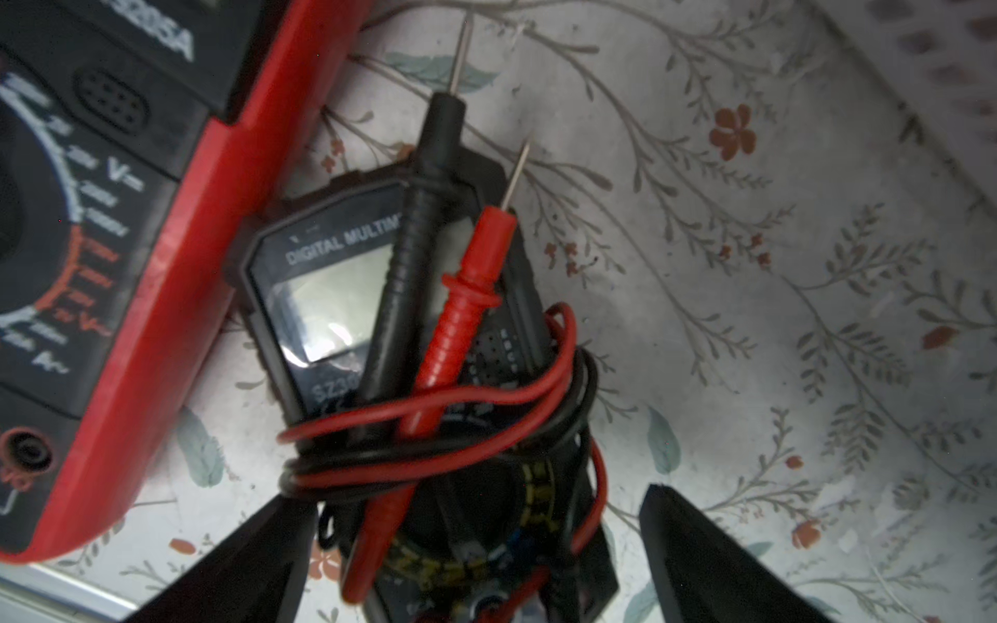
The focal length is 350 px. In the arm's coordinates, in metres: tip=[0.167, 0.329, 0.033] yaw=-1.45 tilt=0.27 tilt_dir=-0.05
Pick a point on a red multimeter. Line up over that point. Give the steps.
Red multimeter: pixel (161, 100)
Spot straight below the gripper: (485, 504)
Error right in the picture ≈ -0.066 m
Error up in the picture ≈ 0.093 m
Picture right, in the arm's axes = (cos(yaw), sin(yaw)) = (cos(-1.45), sin(-1.45)) = (0.121, -0.993)
Picture up, in the arm's axes = (-sin(yaw), cos(yaw)) = (0.993, 0.121)
Move = error right × picture right + error up × picture up = -0.066 × (0.121, -0.993) + 0.093 × (0.993, 0.121) = (0.084, 0.077) m
Goal = tip + move = (0.167, 0.329) + (0.084, 0.077) = (0.251, 0.406) m
Distance to move = √(0.084² + 0.077²) = 0.114 m
Lined up before moving (within 0.02 m)? 0.114 ≥ 0.02, so no
